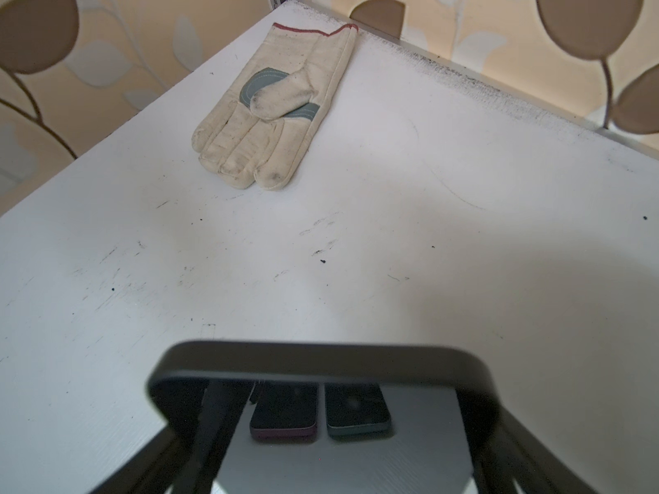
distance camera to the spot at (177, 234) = 11.3 inches
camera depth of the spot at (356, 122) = 12.4 inches
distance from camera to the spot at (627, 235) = 9.1 inches
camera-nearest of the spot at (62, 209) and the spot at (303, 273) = The spot at (303, 273)
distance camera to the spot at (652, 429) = 7.0 inches
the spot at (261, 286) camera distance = 10.0 inches
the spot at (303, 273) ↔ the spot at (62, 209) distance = 11.2 inches
